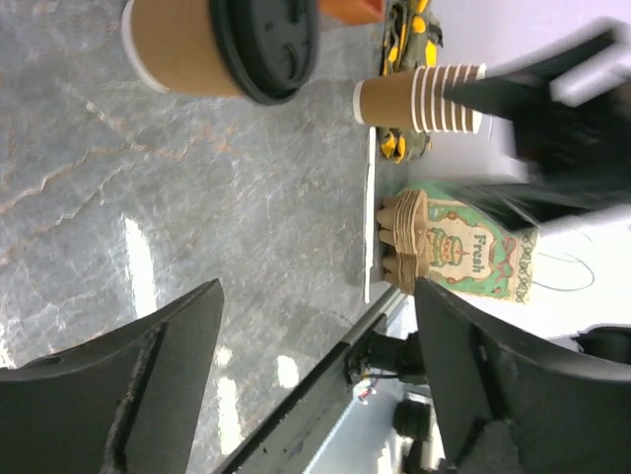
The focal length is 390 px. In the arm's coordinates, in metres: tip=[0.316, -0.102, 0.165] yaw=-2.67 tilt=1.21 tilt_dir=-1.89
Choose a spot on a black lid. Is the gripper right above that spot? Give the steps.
Black lid: pixel (266, 39)
Spot straight below the gripper: (76, 251)
Gap right in the image: about 0.048 m
Gap up in the image: about 0.112 m
Image right, in the arm's axes = (cos(yaw), sin(yaw)) = (cos(-2.67), sin(-2.67)) = (-0.891, -0.454)
Image up, in the arm's axes = (-sin(yaw), cos(yaw)) = (0.454, -0.891)
Move = gap right * image right + gap up * image up = 0.048 * (-0.891, -0.454) + 0.112 * (0.454, -0.891) = (0.008, -0.122) m
New position = tip + move = (0.316, -0.102) + (0.008, -0.122) = (0.324, -0.224) m
Length of the move = sqrt(0.008^2 + (-0.122)^2) = 0.122 m
Lined up (within 0.02 m)? 0.122 >= 0.02, so no
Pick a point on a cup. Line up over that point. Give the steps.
Cup: pixel (229, 48)
Spot straight below the gripper: (76, 251)
Gap right in the image: about 0.033 m
Gap up in the image: about 0.106 m
Image right, in the arm's axes = (cos(yaw), sin(yaw)) = (cos(-2.67), sin(-2.67)) = (-0.891, -0.454)
Image up, in the arm's axes = (-sin(yaw), cos(yaw)) = (0.454, -0.891)
Move = gap right * image right + gap up * image up = 0.033 * (-0.891, -0.454) + 0.106 * (0.454, -0.891) = (0.019, -0.109) m
New position = tip + move = (0.316, -0.102) + (0.019, -0.109) = (0.335, -0.211) m
Length of the move = sqrt(0.019^2 + (-0.109)^2) = 0.111 m
Lined up before the move (within 0.02 m)? 0.111 >= 0.02, so no
